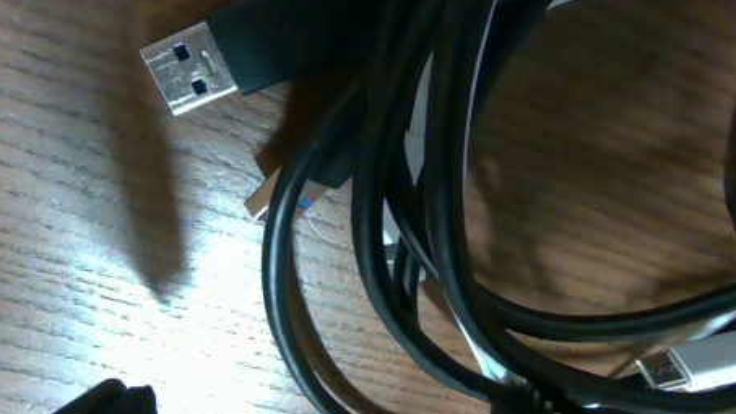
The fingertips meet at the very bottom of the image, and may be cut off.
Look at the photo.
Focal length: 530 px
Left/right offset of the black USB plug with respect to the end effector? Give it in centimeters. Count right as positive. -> -1.3
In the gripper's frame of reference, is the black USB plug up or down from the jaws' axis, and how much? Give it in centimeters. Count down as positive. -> -6.0
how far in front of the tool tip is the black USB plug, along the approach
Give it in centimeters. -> 2.1
